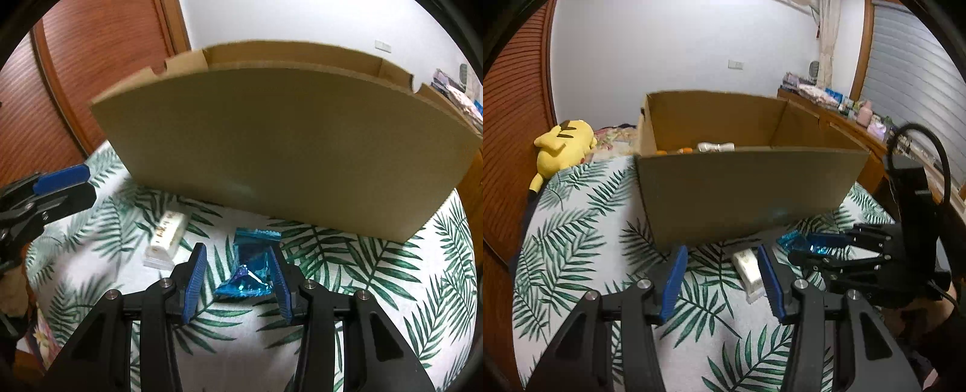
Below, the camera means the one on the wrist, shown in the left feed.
(1) how far away is the shiny blue snack packet at column 250, row 265 from the camera in this shot
Reply in plain English.
Solution: The distance between the lens and the shiny blue snack packet at column 250, row 265 is 12.1cm.
(2) Not the pixel distance, the real one: how far is the spot at column 351, row 251 from the shiny blue snack packet at column 250, row 265? Reply in plain English.
Solution: Between the spot at column 351, row 251 and the shiny blue snack packet at column 250, row 265, the distance is 8.5cm.
(3) Estimate the camera's range to the spot at column 379, row 277. Reply in plain English.
Solution: By my estimate, the spot at column 379, row 277 is 10.7cm from the camera.
(4) Which of the spot at column 298, row 352 and the spot at column 351, row 251 is the camera farther from? Reply in plain English.
Solution: In this photo, of the spot at column 298, row 352 and the spot at column 351, row 251, the more distant one is the spot at column 351, row 251.
(5) Between the spot at column 212, row 189 and the spot at column 321, row 317, which is nearer the lens? Reply in plain English.
Solution: Of the spot at column 321, row 317 and the spot at column 212, row 189, the lower depth value goes to the spot at column 321, row 317.
(6) Tell me the distance from the viewpoint to the spot at column 276, row 197. Reply in plain English.
Solution: The spot at column 276, row 197 is at a depth of 13.4cm.
